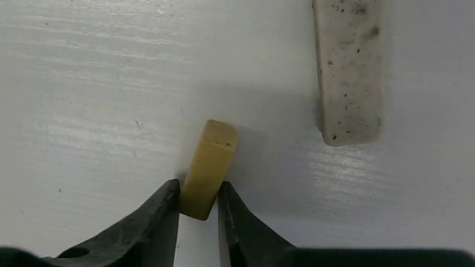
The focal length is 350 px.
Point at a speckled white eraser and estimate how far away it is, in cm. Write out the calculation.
Location: (348, 10)
Opposite edges: (318, 62), (381, 62)
Size in pixels = 381 − 318 = 63 px
Physical size ≈ 2.0 cm
Distance from the camera = focal length × physical size / size in pixels = 350 × 2.0 / 63 = 11.1 cm
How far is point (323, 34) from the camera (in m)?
0.114
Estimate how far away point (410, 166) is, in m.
0.138
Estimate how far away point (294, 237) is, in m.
0.157
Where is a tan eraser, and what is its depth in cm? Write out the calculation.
Location: (218, 142)
Opposite edges: (191, 216), (225, 122)
Size in pixels = √((225 − 191)² + (216 − 122)²) = 100 px
Physical size ≈ 4.0 cm
Distance from the camera = focal length × physical size / size in pixels = 350 × 4.0 / 100 = 14.0 cm
